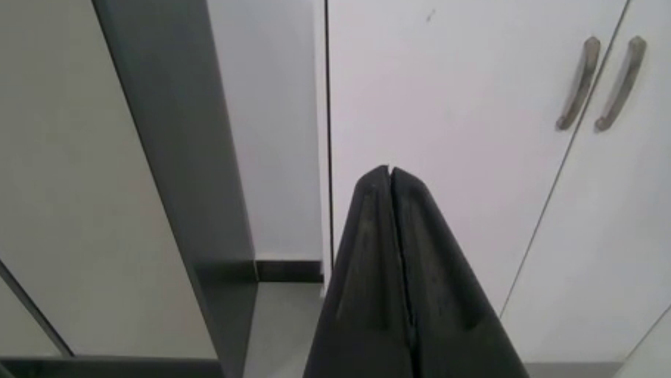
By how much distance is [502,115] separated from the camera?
0.459 m

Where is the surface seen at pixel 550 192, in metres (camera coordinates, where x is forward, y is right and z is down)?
(0.524, 0.239, 0.004)

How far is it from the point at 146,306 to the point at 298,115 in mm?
369

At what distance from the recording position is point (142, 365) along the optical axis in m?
0.889

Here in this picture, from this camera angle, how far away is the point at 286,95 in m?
0.764

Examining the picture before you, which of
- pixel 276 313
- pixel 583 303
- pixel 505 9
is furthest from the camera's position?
pixel 276 313

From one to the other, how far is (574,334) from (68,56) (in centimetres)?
75.2

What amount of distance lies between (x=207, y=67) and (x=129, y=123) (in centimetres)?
22.6

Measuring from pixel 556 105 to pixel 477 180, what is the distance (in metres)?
0.111

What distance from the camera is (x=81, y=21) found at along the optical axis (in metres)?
0.416

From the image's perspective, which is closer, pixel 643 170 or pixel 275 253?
pixel 643 170

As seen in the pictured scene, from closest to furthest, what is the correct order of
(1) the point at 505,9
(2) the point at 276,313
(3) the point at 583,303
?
1. (1) the point at 505,9
2. (3) the point at 583,303
3. (2) the point at 276,313

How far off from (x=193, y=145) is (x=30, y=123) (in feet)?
0.619

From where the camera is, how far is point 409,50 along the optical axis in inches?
16.48

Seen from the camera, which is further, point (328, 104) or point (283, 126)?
point (283, 126)

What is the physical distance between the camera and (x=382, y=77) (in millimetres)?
435

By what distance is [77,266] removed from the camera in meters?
0.637

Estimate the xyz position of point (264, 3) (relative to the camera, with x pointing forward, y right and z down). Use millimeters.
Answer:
(671, -97, -254)

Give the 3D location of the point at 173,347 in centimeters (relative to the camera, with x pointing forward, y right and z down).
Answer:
(76.6, -25.8, 25.4)

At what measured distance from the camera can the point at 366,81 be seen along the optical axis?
1.439 ft

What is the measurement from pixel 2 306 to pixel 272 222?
44.8 cm

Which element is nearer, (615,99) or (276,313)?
(615,99)

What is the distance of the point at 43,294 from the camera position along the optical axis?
68.0 centimetres
